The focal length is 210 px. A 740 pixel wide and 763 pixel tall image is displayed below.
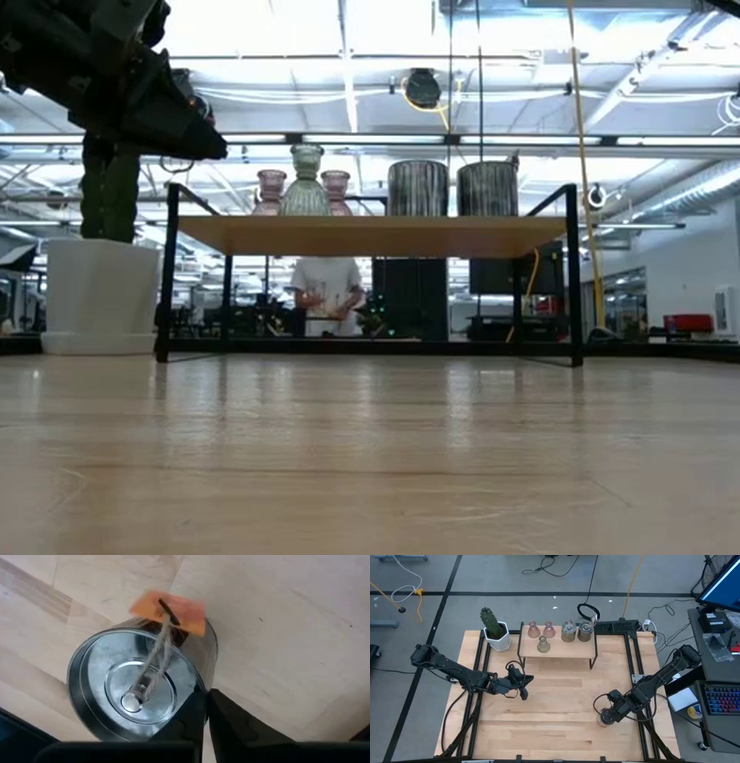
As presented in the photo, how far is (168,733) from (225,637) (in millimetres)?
95

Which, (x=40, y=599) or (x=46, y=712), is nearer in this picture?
(x=40, y=599)

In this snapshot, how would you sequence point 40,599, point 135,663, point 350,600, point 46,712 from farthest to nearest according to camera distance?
point 46,712 → point 40,599 → point 350,600 → point 135,663

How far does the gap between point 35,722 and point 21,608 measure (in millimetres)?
104

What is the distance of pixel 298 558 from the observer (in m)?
0.122

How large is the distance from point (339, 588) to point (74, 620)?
17.5 cm

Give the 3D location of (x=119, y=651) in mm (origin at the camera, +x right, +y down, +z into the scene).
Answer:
(-32, -4, 102)

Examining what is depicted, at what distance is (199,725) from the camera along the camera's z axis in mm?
66

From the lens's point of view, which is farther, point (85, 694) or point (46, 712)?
point (46, 712)

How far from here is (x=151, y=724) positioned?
4.33 inches

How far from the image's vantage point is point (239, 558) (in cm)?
12.5

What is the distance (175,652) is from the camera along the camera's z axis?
0.095 meters

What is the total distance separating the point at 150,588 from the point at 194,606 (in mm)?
32

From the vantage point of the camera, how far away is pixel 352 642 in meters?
0.135

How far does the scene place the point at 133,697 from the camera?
0.096 meters

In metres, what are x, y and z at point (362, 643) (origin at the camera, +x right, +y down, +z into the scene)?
(0.116, -0.010, 0.135)

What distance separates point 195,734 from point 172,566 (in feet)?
0.351

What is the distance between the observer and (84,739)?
191 mm

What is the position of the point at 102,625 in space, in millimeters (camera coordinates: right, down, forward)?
(-59, -24, 150)

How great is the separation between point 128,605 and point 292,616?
0.354 ft

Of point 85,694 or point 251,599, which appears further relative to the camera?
point 251,599

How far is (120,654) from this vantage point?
102mm

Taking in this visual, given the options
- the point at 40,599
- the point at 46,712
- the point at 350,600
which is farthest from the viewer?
the point at 46,712
